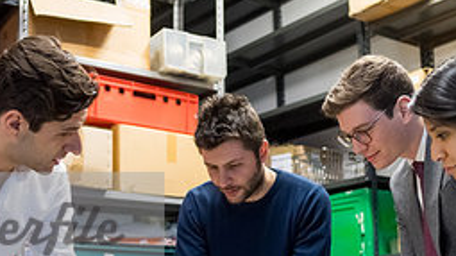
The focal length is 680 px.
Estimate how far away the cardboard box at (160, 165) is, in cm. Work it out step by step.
Endpoints: (113, 158), (205, 168)
Physical size ~ 38.0 cm
Size in the image = sqrt((205 - 113)**2 + (168 - 158)**2) = 93 px
Distance from the camera = focal length * physical size / size in the image = 680 * 38.0 / 93 = 277.8 cm
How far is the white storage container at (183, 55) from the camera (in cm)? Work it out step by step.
Endpoints: (150, 47), (225, 61)
Physical size ~ 33.0 cm
Size in the image = sqrt((225 - 150)**2 + (61 - 47)**2) = 76 px
Distance from the camera = focal length * physical size / size in the image = 680 * 33.0 / 76 = 295.3 cm
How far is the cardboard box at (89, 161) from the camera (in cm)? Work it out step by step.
Endpoints: (88, 126), (88, 187)
Physical size ~ 23.9 cm
Size in the image = 187 - 126 = 61 px
Distance from the camera = focal length * physical size / size in the image = 680 * 23.9 / 61 = 266.4 cm
